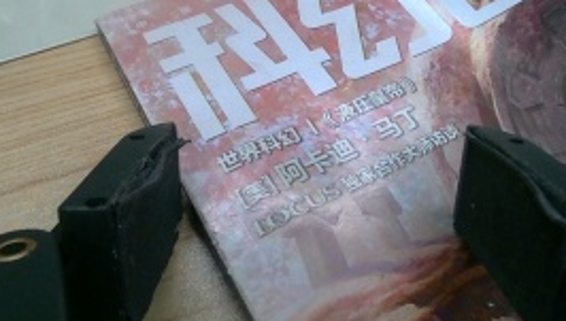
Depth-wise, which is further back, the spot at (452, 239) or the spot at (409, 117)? The spot at (409, 117)
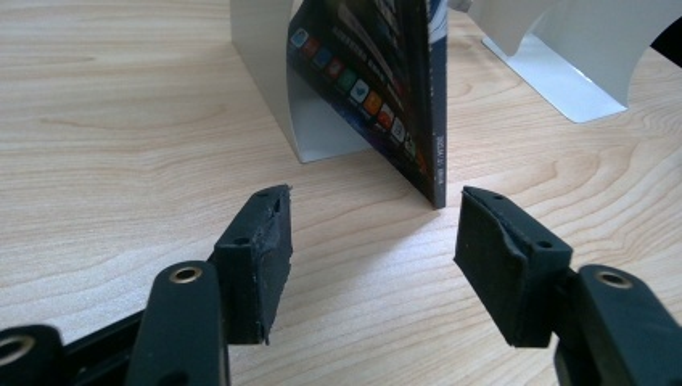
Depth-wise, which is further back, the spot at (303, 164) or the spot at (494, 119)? The spot at (494, 119)
